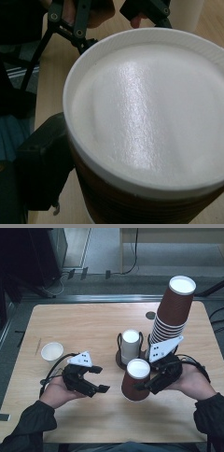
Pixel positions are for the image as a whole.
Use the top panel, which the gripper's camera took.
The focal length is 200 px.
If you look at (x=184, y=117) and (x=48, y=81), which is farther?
(x=48, y=81)

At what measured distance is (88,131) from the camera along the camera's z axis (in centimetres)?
7.2

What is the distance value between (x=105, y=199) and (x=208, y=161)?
3.6cm

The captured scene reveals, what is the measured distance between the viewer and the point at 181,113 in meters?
0.074

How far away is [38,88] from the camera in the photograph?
1.152 feet

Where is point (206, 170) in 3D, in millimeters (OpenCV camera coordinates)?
(31, 19, 63)

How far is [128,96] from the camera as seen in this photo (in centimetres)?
7.9

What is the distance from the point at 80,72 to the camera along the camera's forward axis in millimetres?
81

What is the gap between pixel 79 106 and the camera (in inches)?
3.04

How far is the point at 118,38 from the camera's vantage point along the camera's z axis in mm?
86

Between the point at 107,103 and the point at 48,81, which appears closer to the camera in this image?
the point at 107,103

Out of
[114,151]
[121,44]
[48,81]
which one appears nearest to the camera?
[114,151]

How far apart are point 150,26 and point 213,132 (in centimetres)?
36.1

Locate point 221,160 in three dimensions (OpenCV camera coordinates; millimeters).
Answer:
(36, 16, 64)

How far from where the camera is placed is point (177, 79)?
3.20 inches

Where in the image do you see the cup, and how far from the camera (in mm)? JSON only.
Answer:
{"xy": [130, 205], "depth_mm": 61}
